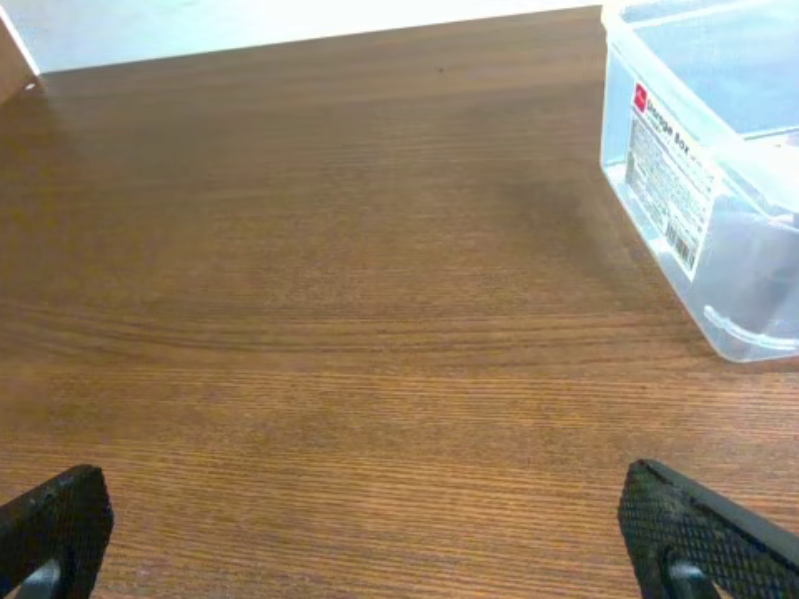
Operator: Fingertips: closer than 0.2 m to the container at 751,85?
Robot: No.
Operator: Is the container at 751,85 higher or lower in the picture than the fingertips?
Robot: Higher.
